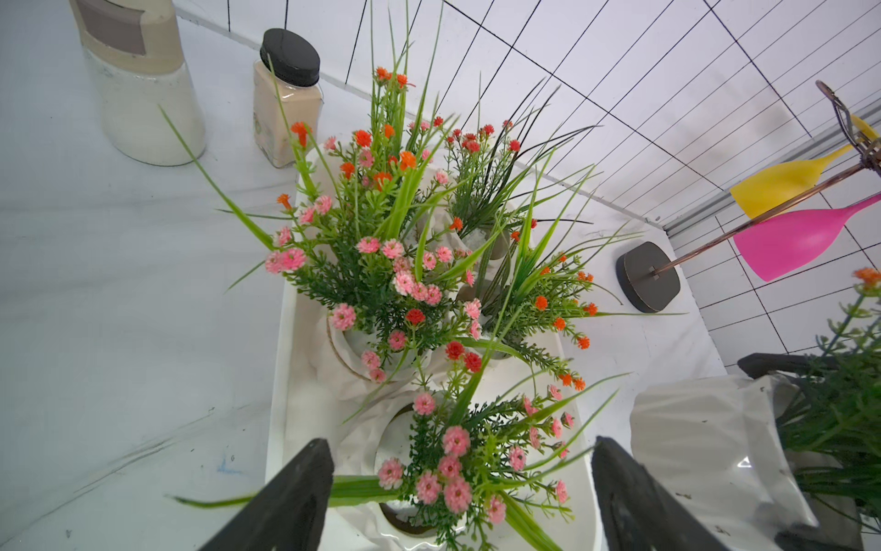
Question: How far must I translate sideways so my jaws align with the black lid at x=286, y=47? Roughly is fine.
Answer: From here, 0.13 m to the left.

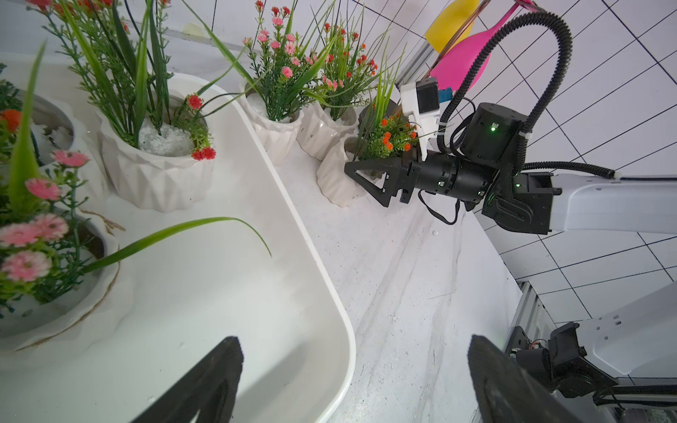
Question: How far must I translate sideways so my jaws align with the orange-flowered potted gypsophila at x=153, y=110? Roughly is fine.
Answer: From here, 0.17 m to the left.

